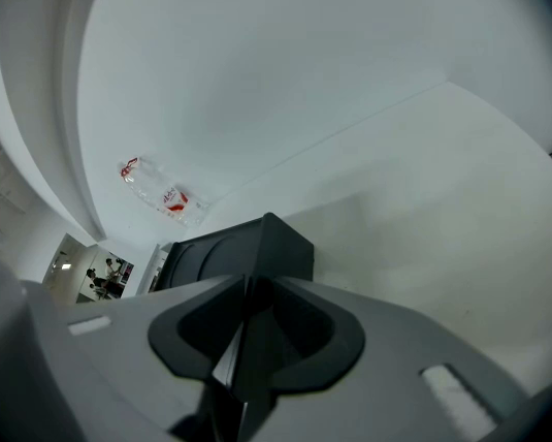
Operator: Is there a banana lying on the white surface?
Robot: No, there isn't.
Operator: Is the separation between the surface at column 158, row 241 and the camera under 70 inches? (Y/N)
Robot: Y
Operator: By how much does the camera's distance to the surface at column 220, row 183 exceed its distance to the surface at column 314, row 128, in inches?
Robot: 5.5
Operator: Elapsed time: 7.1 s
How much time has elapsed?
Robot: 7.1 s
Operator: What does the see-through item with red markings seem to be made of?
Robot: Clear plastic
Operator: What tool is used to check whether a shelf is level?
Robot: A spirit level
Operator: Is the surface at column 158, row 237 farther from the camera than the box at column 236, row 255, or is it the other way around?
Robot: surface at column 158, row 237
Operator: How far back from the lens is the surface at column 226, row 175, in inches?
Robot: 14.5
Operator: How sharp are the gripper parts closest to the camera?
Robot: They look soft and somewhat blurry.
